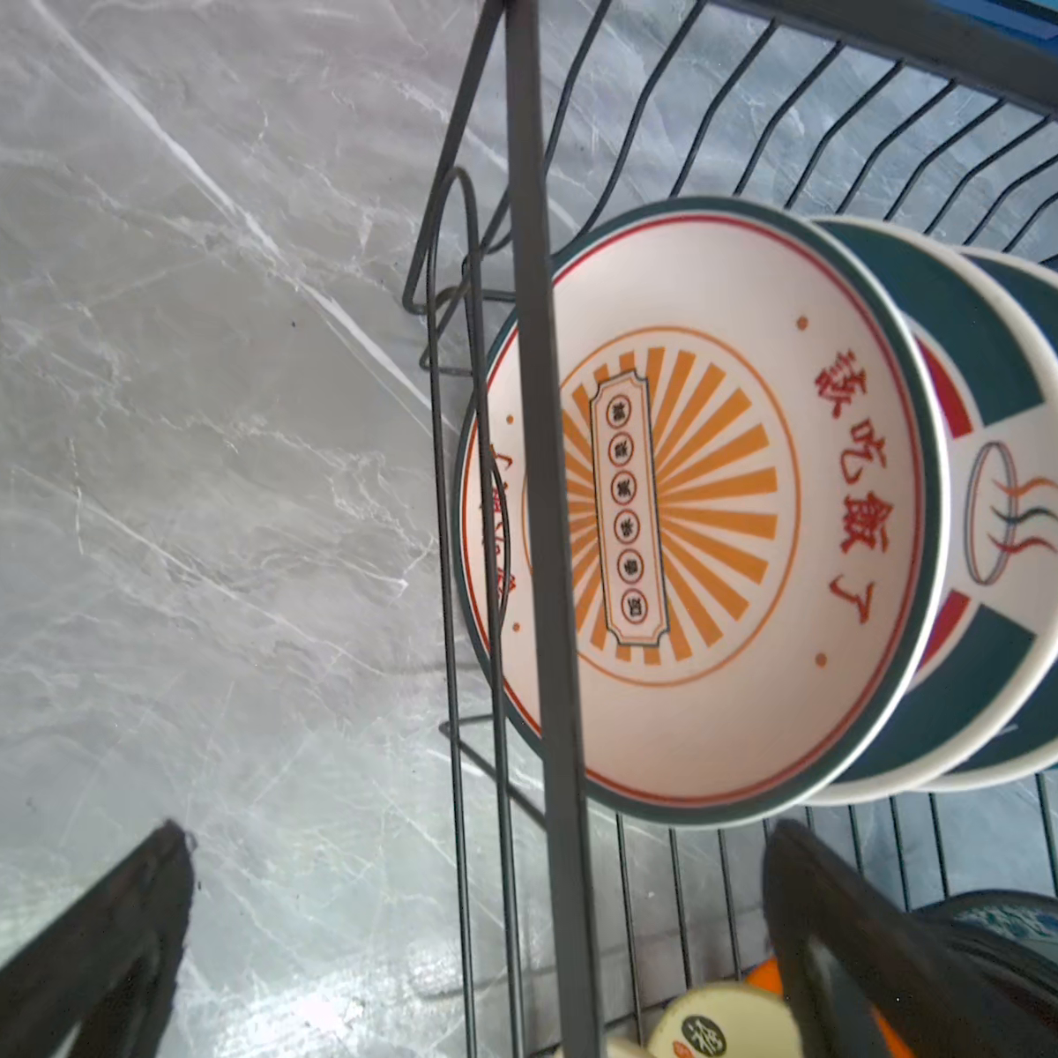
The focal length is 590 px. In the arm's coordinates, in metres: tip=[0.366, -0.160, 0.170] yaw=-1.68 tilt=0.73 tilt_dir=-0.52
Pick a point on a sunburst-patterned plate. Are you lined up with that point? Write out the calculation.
Sunburst-patterned plate: pixel (757, 487)
Spot straight below the gripper: (341, 732)
Gap right in the image ≈ 0.097 m
Gap up in the image ≈ 0.072 m
Image right, in the arm's axes = (cos(yaw), sin(yaw)) = (cos(-1.68), sin(-1.68)) = (-0.109, -0.994)
Image up, in the arm's axes = (-sin(yaw), cos(yaw)) = (0.994, -0.109)
Move = gap right · image right + gap up · image up = 0.097 · (-0.109, -0.994) + 0.072 · (0.994, -0.109) = (0.061, -0.104) m
Goal = tip + move = (0.366, -0.160) + (0.061, -0.104) = (0.427, -0.264) m
Length of the move = √(0.061² + (-0.104)²) = 0.121 m
Lined up (within 0.02 m)? 0.121 ≥ 0.02, so no
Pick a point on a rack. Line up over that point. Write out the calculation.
Rack: pixel (698, 938)
Spot straight below the gripper: (341, 732)
Gap right in the image ≈ 0.169 m
Gap up in the image ≈ -0.096 m
Image right, in the arm's axes = (cos(yaw), sin(yaw)) = (cos(-1.68), sin(-1.68)) = (-0.109, -0.994)
Image up, in the arm's axes = (-sin(yaw), cos(yaw)) = (0.994, -0.109)
Move = gap right · image right + gap up · image up = 0.169 · (-0.109, -0.994) + (-0.096) · (0.994, -0.109) = (-0.114, -0.158) m
Goal = tip + move = (0.366, -0.160) + (-0.114, -0.158) = (0.252, -0.318) m
Length of the move = √((-0.114)² + (-0.158)²) = 0.195 m
Lined up already (within 0.02 m)? 0.195 ≥ 0.02, so no
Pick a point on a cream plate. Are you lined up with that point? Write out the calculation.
Cream plate: pixel (1022, 512)
Spot straight below the gripper: (341, 732)
Gap right in the image ≈ 0.141 m
Gap up in the image ≈ 0.061 m
Image right, in the arm's axes = (cos(yaw), sin(yaw)) = (cos(-1.68), sin(-1.68)) = (-0.109, -0.994)
Image up, in the arm's axes = (-sin(yaw), cos(yaw)) = (0.994, -0.109)
Move = gap right · image right + gap up · image up = 0.141 · (-0.109, -0.994) + 0.061 · (0.994, -0.109) = (0.045, -0.147) m
Goal = tip + move = (0.366, -0.160) + (0.045, -0.147) = (0.411, -0.307) m
Length of the move = √(0.045² + (-0.147)²) = 0.154 m
Lined up (within 0.02 m)? 0.154 ≥ 0.02, so no
